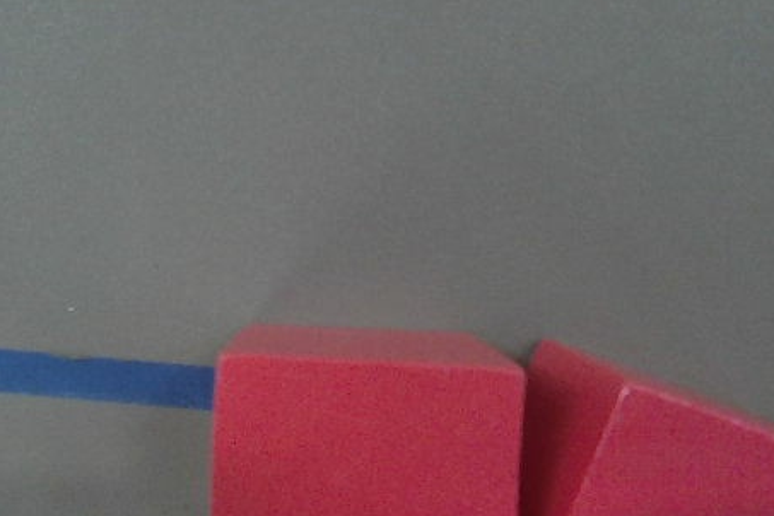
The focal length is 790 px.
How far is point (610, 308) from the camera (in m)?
0.18
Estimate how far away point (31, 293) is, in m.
0.18
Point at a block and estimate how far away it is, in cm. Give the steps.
Location: (366, 455)
Edge pixels: (212, 491), (516, 501)
Span in the image = sqrt((516 - 212)^2 + (501 - 491)^2) = 304 px
True span: about 5.0 cm
Depth = focal length * true span / span in the image = 790 * 5.0 / 304 = 13.0 cm
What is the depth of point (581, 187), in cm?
17.5
